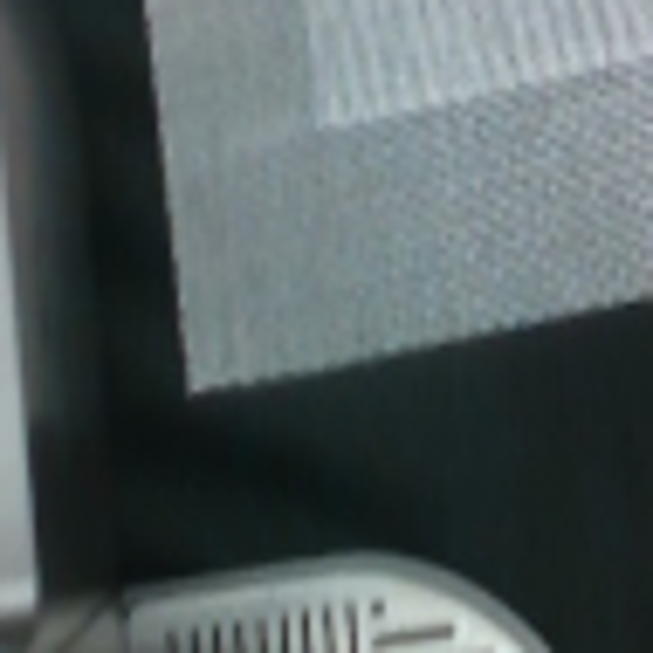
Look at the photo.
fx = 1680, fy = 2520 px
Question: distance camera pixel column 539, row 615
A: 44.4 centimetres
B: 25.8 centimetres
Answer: A: 44.4 centimetres

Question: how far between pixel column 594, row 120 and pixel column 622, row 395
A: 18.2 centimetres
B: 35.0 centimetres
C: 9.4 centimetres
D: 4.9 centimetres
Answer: D: 4.9 centimetres

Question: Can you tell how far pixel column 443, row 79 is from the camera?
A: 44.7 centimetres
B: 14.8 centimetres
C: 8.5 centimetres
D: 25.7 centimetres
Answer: A: 44.7 centimetres

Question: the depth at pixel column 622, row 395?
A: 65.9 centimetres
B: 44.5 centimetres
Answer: B: 44.5 centimetres

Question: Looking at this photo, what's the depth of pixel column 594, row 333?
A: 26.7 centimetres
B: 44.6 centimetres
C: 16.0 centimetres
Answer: B: 44.6 centimetres

